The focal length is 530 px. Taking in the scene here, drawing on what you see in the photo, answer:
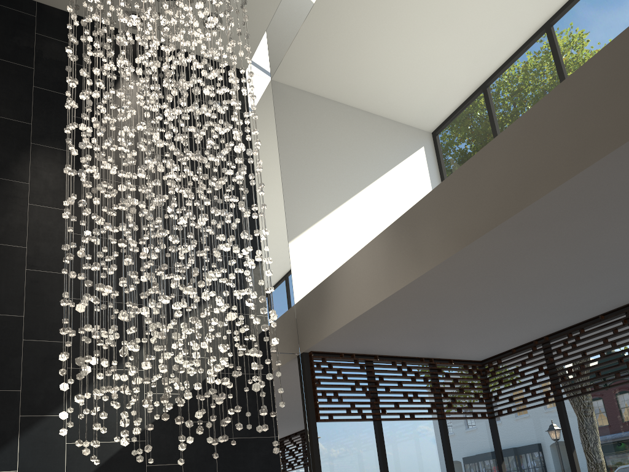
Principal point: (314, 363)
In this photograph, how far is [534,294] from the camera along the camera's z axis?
13.4 ft

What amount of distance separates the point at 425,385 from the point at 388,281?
6.76 ft

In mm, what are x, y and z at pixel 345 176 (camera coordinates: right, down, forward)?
(346, -2086, 5903)

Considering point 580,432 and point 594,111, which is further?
point 580,432

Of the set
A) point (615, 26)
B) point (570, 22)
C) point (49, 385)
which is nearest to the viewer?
point (49, 385)

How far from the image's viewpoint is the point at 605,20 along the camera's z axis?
490 centimetres

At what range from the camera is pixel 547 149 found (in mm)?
2692

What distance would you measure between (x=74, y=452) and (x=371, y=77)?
16.3 ft

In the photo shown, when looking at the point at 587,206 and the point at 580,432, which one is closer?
the point at 587,206

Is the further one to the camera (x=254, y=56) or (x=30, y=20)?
(x=254, y=56)

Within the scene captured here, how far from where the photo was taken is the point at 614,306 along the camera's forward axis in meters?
4.59

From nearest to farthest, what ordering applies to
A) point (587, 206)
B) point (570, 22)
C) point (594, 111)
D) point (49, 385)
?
point (594, 111)
point (587, 206)
point (49, 385)
point (570, 22)

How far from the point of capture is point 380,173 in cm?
620

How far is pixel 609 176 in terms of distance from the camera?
8.48 feet

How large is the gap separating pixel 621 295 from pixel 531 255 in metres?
1.46

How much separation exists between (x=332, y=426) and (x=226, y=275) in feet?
5.50

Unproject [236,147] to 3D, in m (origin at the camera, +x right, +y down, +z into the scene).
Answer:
(-0.46, -1.29, 3.17)

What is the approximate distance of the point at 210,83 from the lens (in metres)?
5.34

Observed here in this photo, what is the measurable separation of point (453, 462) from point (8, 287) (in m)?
4.25

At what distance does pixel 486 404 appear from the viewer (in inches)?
231

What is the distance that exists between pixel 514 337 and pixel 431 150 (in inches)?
118

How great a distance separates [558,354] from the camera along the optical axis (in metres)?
5.12

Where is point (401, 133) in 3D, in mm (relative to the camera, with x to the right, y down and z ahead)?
(1082, -2858, 6596)
